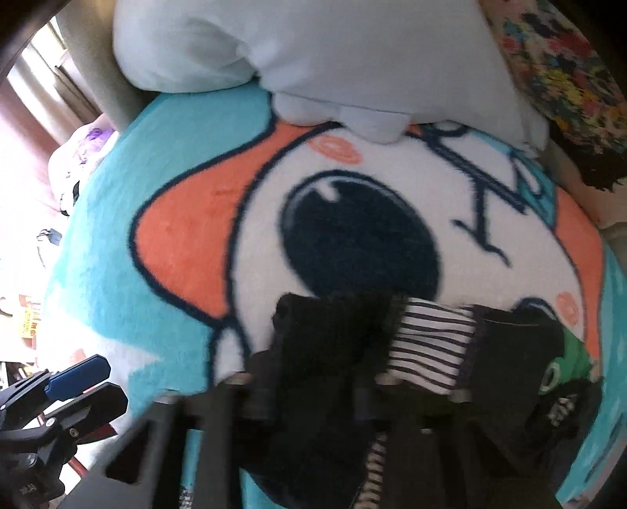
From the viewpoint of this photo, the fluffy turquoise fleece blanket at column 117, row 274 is 5.2 in away.
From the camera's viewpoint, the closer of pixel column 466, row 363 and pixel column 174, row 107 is pixel column 466, row 363.
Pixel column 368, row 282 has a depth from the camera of 5.1 in.
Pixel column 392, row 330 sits 4.5 in from the camera.
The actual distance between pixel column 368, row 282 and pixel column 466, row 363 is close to 3.0 in.
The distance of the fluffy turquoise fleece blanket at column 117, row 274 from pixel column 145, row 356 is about 2.4 in.
